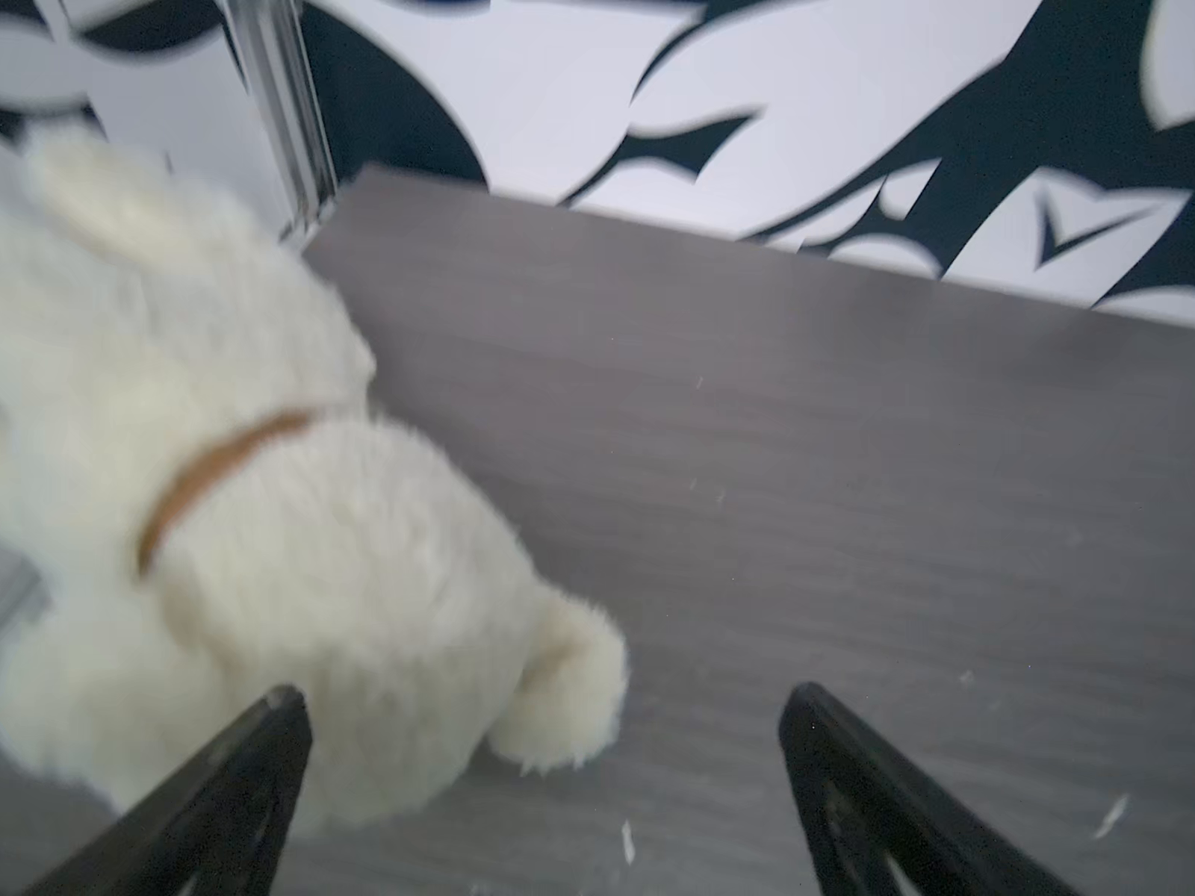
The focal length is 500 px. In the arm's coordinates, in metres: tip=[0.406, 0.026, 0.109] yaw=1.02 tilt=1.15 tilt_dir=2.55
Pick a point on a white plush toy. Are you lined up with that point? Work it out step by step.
White plush toy: at (256, 539)
Spot straight below the gripper: (509, 785)
Offset right in the image ≈ -0.061 m
Offset up in the image ≈ 0.032 m
Image right, in the arm's axes = (cos(yaw), sin(yaw)) = (cos(1.02), sin(1.02)) = (0.523, 0.852)
Image up, in the arm's axes = (-sin(yaw), cos(yaw)) = (-0.852, 0.523)
Move = offset right × image right + offset up × image up = -0.061 × (0.523, 0.852) + 0.032 × (-0.852, 0.523) = (-0.059, -0.035) m
New position = tip + move = (0.406, 0.026) + (-0.059, -0.035) = (0.347, -0.009) m
Distance to move = √((-0.059)² + (-0.035)²) = 0.069 m
Lined up (within 0.02 m)? 0.069 ≥ 0.02, so no
